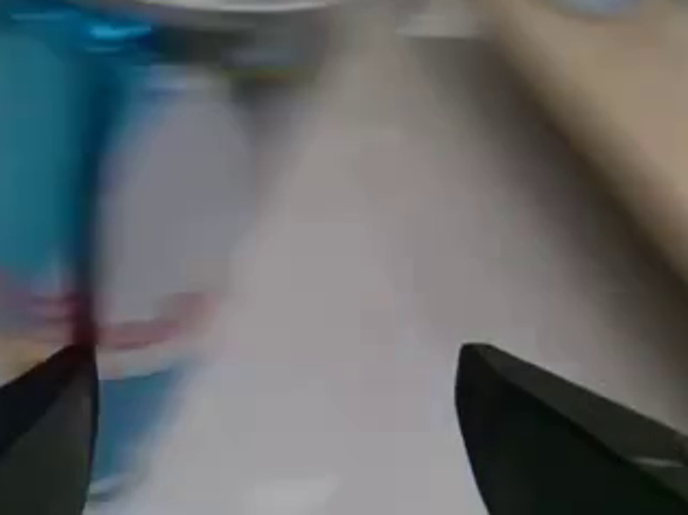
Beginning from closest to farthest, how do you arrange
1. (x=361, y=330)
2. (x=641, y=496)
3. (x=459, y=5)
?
(x=641, y=496), (x=361, y=330), (x=459, y=5)

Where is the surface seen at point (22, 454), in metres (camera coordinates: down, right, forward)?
(0.020, -0.033, 0.068)

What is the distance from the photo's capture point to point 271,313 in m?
0.222

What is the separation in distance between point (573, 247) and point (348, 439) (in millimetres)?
144

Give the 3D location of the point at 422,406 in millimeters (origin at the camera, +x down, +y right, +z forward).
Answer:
(45, 23, 221)

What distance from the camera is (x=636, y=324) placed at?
0.934 feet

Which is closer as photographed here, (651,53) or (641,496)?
(641,496)

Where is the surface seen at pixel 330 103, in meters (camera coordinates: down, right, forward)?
(-0.066, -0.007, 0.307)

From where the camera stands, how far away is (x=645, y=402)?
0.259 meters

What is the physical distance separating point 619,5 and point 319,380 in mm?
224

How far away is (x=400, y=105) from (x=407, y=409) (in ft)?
0.512

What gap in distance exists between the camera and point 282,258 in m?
0.239

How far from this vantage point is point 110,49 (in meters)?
0.088

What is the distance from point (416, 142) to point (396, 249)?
68 mm

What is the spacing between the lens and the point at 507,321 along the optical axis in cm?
26.0

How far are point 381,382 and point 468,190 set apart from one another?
111 mm

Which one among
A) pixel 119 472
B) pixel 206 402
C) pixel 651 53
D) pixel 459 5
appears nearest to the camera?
pixel 119 472

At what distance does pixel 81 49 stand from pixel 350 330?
15.4cm

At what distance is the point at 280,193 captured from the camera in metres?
0.259

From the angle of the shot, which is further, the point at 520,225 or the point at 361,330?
the point at 520,225

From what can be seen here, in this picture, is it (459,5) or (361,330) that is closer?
(361,330)

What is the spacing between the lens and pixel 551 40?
1.009 ft

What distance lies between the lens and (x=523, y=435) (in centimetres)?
9.5
